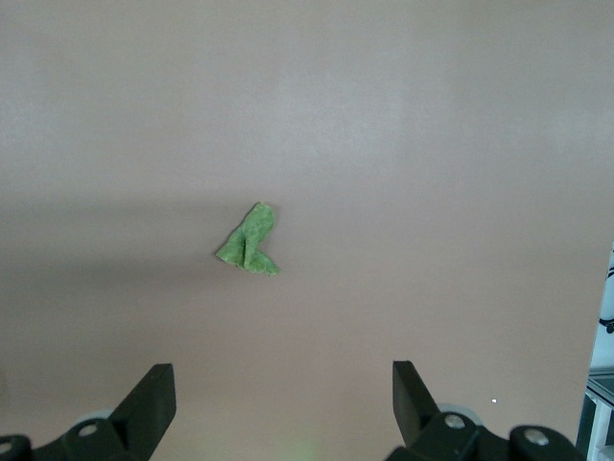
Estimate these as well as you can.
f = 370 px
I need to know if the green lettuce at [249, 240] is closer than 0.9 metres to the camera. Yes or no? yes
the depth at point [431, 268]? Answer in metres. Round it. approximately 0.64 metres
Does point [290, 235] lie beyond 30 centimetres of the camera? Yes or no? yes
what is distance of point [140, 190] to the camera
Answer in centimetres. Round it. approximately 56 centimetres
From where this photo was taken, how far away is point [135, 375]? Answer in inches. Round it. approximately 24 inches
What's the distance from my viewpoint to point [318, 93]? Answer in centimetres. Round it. approximately 56 centimetres
